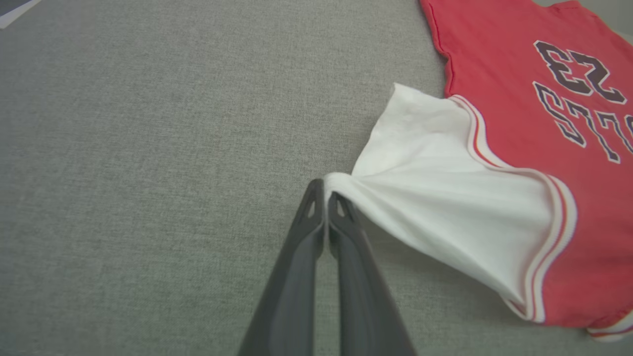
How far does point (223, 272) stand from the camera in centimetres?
12.2

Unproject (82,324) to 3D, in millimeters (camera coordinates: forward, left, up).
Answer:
(106, 110, -73)

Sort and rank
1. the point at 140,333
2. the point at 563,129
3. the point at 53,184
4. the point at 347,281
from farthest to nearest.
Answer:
the point at 563,129
the point at 53,184
the point at 140,333
the point at 347,281

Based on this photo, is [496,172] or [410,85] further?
[410,85]

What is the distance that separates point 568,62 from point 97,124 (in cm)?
42.9

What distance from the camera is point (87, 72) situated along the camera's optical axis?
16.4 centimetres

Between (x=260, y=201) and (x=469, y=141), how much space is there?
0.140 meters

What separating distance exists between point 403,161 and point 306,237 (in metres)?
0.091

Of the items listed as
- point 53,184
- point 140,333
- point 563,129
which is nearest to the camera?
point 140,333

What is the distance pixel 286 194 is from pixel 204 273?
0.191ft

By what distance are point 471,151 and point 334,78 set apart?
10.8cm

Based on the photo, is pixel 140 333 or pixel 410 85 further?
pixel 410 85

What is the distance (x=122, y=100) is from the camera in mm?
155

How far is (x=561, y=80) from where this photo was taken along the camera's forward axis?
0.724 feet

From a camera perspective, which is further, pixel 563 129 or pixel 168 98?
pixel 563 129

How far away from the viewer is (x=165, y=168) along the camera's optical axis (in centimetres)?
13.9

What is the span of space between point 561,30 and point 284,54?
0.367 meters

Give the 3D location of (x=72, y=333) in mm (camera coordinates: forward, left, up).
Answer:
(104, 114, -77)

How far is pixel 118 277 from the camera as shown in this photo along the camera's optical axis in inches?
4.54

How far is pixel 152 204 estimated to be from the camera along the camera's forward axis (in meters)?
0.131

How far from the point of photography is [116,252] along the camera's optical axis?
0.119 metres

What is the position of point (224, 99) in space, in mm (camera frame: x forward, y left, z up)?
(165, 63, 49)

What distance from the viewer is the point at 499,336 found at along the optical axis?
12.3 cm
